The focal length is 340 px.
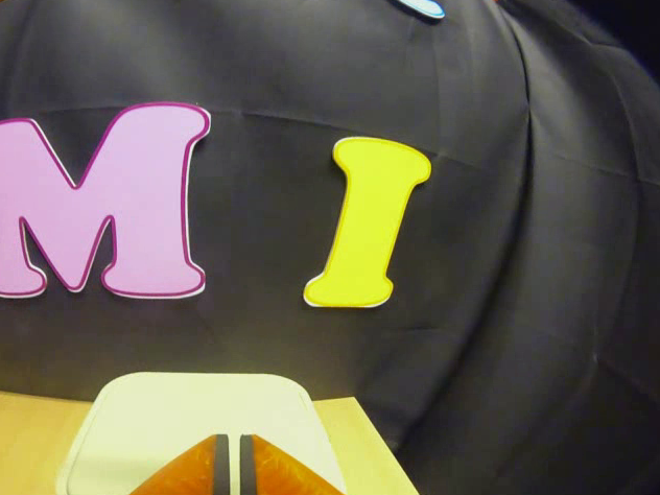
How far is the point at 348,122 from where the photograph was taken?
0.446 m

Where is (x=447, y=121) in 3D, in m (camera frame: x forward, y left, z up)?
(0.504, -0.210, 0.239)

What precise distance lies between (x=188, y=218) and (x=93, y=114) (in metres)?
0.207

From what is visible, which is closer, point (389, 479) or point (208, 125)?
point (208, 125)

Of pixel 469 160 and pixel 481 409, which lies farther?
pixel 481 409

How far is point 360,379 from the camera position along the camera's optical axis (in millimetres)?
635

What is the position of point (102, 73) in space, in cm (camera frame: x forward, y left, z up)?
(30.3, 25.6, 27.2)

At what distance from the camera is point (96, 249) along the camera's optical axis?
36.2cm

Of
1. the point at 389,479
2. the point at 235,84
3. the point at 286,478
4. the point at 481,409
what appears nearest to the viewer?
the point at 286,478

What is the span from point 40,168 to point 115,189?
0.371 ft

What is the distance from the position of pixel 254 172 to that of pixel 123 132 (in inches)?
7.01

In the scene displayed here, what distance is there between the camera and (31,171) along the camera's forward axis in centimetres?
29.2

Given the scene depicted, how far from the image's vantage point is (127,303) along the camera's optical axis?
15.99 inches

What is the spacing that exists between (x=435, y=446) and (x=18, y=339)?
3.048ft

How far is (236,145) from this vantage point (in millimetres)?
400

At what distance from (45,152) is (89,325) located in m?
0.301

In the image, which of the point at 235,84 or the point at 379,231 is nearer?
the point at 235,84

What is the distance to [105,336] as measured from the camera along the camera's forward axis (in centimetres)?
41.3

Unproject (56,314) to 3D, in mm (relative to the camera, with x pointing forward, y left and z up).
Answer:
(367, 399, -103)

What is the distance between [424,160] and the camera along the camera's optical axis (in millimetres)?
500

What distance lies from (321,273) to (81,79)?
46.2cm

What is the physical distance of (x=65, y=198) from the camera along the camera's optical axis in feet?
1.063

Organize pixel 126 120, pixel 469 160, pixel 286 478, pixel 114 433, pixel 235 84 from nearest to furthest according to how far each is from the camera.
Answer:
1. pixel 286 478
2. pixel 114 433
3. pixel 126 120
4. pixel 235 84
5. pixel 469 160
